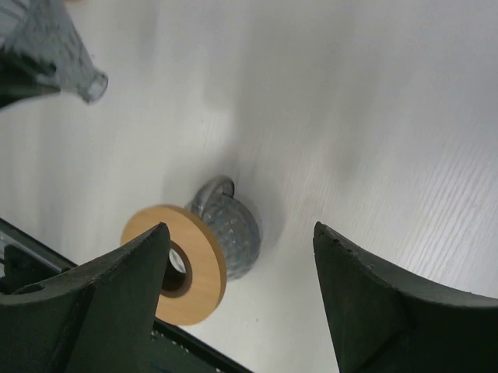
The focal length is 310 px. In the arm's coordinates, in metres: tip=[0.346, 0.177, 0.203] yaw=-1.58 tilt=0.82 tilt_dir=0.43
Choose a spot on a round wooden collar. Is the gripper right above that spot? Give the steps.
Round wooden collar: pixel (191, 295)
Spot straight below the gripper: (318, 183)
Error right in the picture ≈ -0.094 m
Error up in the picture ≈ -0.099 m
Picture right, in the arm's axes = (cos(yaw), sin(yaw)) = (cos(-1.58), sin(-1.58)) = (-0.009, -1.000)
Picture up, in the arm's axes = (-sin(yaw), cos(yaw)) = (1.000, -0.009)
Move = error right × picture right + error up × picture up = -0.094 × (-0.009, -1.000) + (-0.099) × (1.000, -0.009) = (-0.098, 0.095) m
New position = tip + move = (0.346, 0.177) + (-0.098, 0.095) = (0.248, 0.272) m
Distance to move = √((-0.098)² + 0.095²) = 0.136 m
Lined up (within 0.02 m)? 0.136 ≥ 0.02, so no
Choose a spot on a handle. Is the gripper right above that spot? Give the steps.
Handle: pixel (219, 182)
Spot straight below the gripper: (318, 183)
Error right in the picture ≈ -0.104 m
Error up in the picture ≈ -0.001 m
Picture right, in the arm's axes = (cos(yaw), sin(yaw)) = (cos(-1.58), sin(-1.58)) = (-0.009, -1.000)
Picture up, in the arm's axes = (-sin(yaw), cos(yaw)) = (1.000, -0.009)
Move = error right × picture right + error up × picture up = -0.104 × (-0.009, -1.000) + (-0.001) × (1.000, -0.009) = (0.000, 0.104) m
New position = tip + move = (0.346, 0.177) + (0.000, 0.104) = (0.346, 0.281) m
Distance to move = √(0.000² + 0.104²) = 0.104 m
Lined up (within 0.02 m)? 0.104 ≥ 0.02, so no
